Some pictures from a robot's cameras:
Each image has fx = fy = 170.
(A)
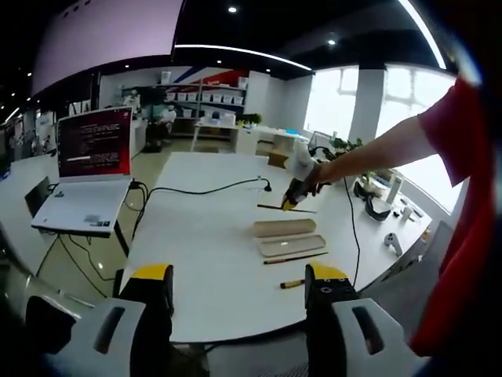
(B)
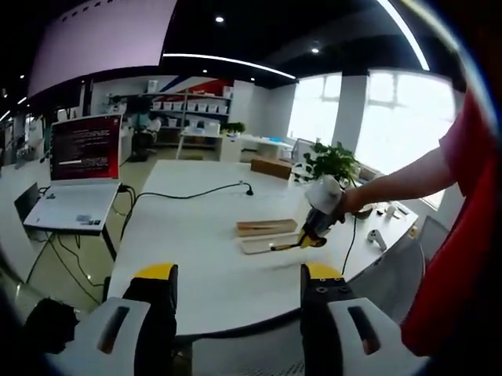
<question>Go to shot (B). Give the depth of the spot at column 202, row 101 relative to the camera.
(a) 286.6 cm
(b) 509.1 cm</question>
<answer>b</answer>
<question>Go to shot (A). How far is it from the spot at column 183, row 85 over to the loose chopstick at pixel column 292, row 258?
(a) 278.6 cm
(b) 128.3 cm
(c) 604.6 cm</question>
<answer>c</answer>
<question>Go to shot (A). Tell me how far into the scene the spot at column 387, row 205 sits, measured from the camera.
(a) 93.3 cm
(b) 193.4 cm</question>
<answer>a</answer>
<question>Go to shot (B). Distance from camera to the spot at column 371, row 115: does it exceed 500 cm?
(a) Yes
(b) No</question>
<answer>b</answer>
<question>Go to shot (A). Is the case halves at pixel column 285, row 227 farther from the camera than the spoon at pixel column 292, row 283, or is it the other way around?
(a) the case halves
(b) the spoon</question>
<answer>a</answer>
